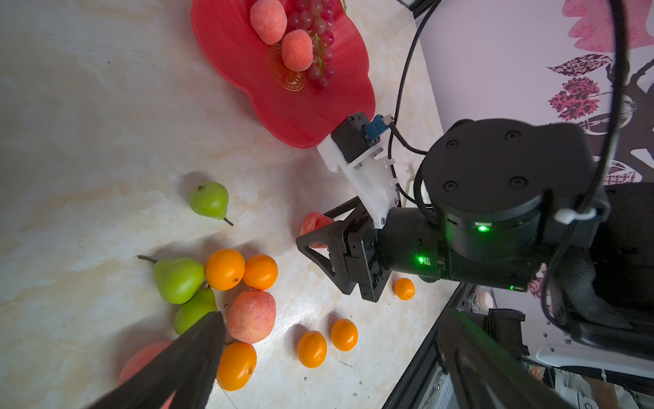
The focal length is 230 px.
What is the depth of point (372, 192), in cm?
20.1
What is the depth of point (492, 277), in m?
0.16
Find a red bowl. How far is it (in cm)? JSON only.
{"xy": [300, 112], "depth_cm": 31.1}
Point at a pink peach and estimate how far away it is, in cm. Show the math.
Pixel: (273, 31)
Edge pixels: (250, 22), (286, 22)
Size in the image = 286 - 250 = 36 px
Actual size ≈ 4.1 cm
Depth = focal length · actual size / size in the image = 230 · 4.1 / 36 = 26.2 cm
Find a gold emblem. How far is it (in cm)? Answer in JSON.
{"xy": [291, 80], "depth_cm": 30.9}
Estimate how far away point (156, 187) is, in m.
0.19
